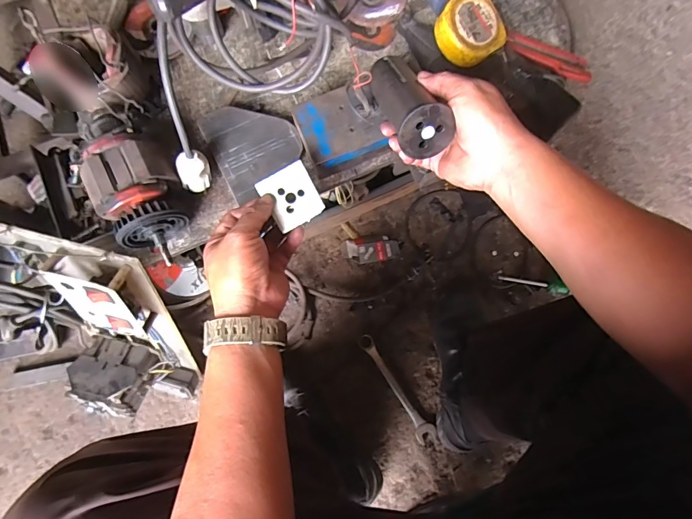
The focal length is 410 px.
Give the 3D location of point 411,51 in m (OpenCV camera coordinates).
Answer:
(0.086, -0.274, 0.545)

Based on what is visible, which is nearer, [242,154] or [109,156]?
[109,156]

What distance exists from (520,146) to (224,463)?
1.150 feet

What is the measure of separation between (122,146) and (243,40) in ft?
0.76

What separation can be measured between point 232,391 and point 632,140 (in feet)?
3.00

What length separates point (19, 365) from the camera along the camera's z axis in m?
0.76

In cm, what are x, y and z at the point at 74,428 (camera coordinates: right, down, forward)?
(-48.7, 30.4, 74.3)

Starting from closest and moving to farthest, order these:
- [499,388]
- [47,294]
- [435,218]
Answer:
[47,294]
[499,388]
[435,218]

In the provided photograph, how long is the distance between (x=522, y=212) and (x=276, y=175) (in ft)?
0.80

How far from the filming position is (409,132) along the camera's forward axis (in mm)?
383

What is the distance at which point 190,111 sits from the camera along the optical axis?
53.4cm

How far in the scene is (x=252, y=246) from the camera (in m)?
0.39

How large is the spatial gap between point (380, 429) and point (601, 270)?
21.28 inches

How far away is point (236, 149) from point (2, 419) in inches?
26.70

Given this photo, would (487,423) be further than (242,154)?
Yes

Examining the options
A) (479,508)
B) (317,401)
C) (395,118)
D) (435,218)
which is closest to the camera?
(395,118)

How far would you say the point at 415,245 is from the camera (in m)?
0.81

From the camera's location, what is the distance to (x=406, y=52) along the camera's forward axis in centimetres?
55.4

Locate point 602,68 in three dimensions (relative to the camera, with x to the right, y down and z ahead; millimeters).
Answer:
(544, -403, 876)

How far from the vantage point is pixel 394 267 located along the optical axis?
801 mm

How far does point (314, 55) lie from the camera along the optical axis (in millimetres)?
407

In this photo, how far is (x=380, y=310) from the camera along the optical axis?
0.79 metres

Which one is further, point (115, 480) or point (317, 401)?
point (317, 401)
